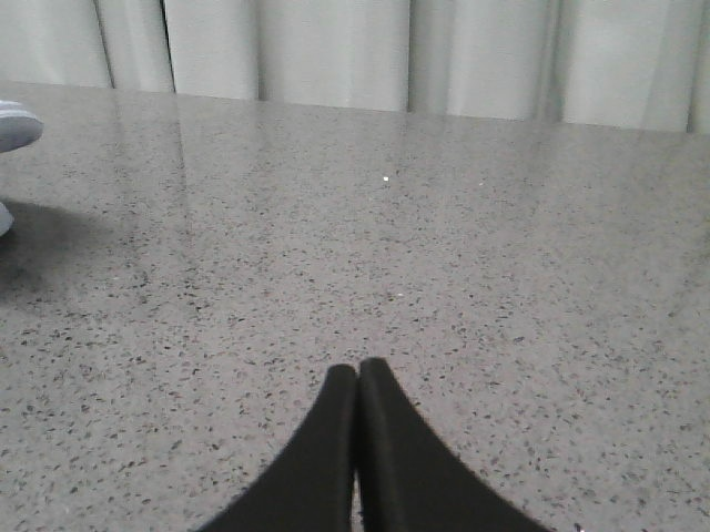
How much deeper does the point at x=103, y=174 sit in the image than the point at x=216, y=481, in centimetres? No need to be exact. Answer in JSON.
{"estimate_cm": 23}
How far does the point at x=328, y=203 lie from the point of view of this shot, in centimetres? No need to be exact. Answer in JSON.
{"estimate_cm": 38}
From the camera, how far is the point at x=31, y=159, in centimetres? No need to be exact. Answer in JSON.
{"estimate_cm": 42}
